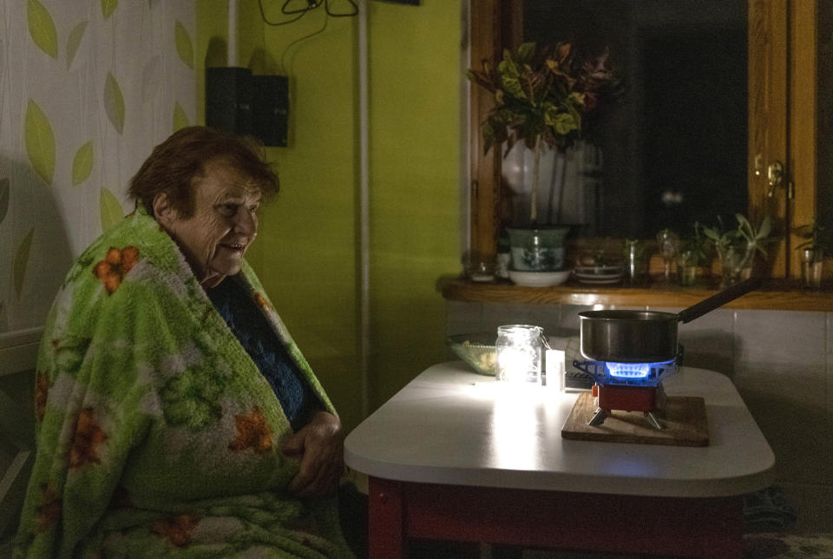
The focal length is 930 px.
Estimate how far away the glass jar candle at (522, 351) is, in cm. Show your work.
Endpoints: (519, 324), (519, 384)
Real size ≈ 13.5 cm
Size in pixels = 384 − 324 = 60 px
Depth = focal length × real size / size in pixels = 930 × 13.5 / 60 = 209.2 cm
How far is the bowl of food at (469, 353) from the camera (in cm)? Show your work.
Endpoints: (447, 344), (495, 344)
Real size ≈ 11.5 cm
Size in pixels = 495 − 447 = 48 px
Depth = focal length × real size / size in pixels = 930 × 11.5 / 48 = 222.8 cm
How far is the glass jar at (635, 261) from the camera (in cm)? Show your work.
Endpoints: (636, 239), (636, 283)
Real size ≈ 12.9 cm
Size in pixels = 283 − 239 = 44 px
Depth = focal length × real size / size in pixels = 930 × 12.9 / 44 = 272.7 cm
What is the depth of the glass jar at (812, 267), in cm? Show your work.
Endpoints: (812, 246), (812, 287)
Real size ≈ 11.1 cm
Size in pixels = 287 − 246 = 41 px
Depth = focal length × real size / size in pixels = 930 × 11.1 / 41 = 251.8 cm
